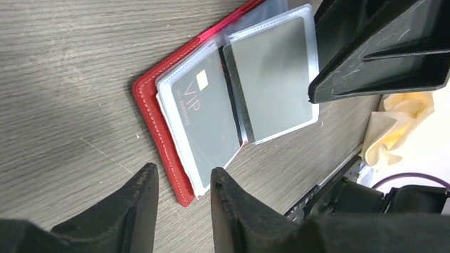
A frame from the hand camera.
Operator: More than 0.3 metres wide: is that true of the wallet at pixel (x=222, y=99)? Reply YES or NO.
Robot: NO
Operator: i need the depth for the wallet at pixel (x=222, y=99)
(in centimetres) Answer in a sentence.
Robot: The wallet at pixel (x=222, y=99) appears at a camera distance of 21.0 centimetres.
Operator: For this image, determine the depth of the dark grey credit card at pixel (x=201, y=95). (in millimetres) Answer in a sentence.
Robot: In camera coordinates, the dark grey credit card at pixel (x=201, y=95) has a depth of 193 millimetres.
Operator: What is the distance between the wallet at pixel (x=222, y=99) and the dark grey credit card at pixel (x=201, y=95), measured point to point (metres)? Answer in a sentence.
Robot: The segment joining the wallet at pixel (x=222, y=99) and the dark grey credit card at pixel (x=201, y=95) has a length of 0.023 metres.
